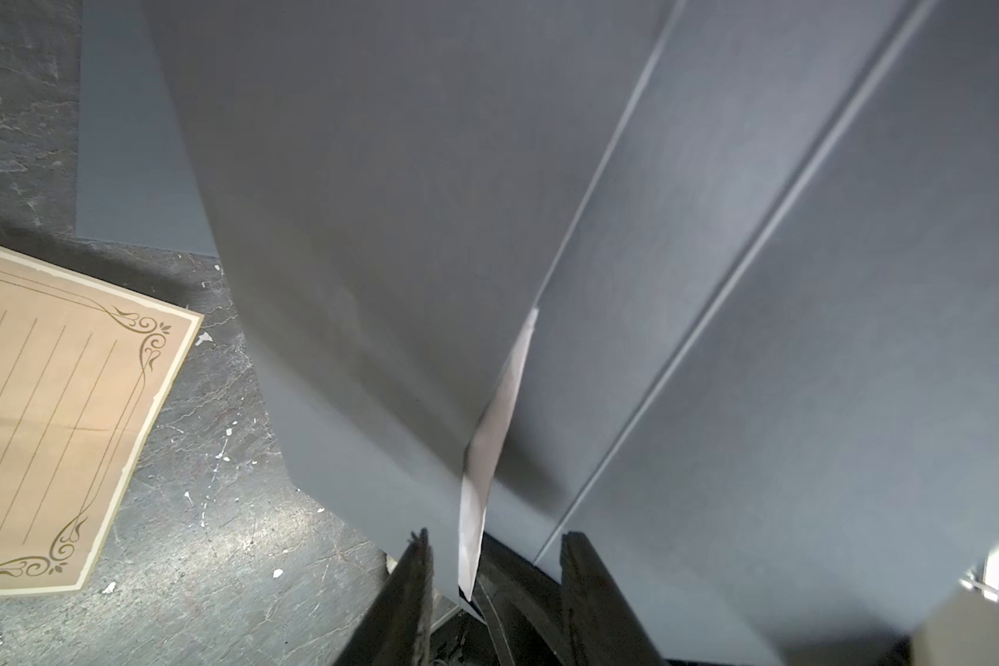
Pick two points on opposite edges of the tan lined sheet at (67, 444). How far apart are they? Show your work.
Physical size ≈ 19.3 cm
Opposite edges: (67, 271), (67, 589)
Size in pixels = 589 - 271 = 318 px
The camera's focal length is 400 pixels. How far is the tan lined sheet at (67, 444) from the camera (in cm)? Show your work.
Depth = focal length × physical size / size in pixels = 400 × 19.3 / 318 = 24.3 cm
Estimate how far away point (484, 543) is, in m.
0.12
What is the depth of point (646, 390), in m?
0.07
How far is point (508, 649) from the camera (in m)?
0.13
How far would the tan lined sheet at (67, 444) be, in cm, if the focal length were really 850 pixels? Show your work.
Depth = focal length × physical size / size in pixels = 850 × 19.3 / 318 = 51.6 cm
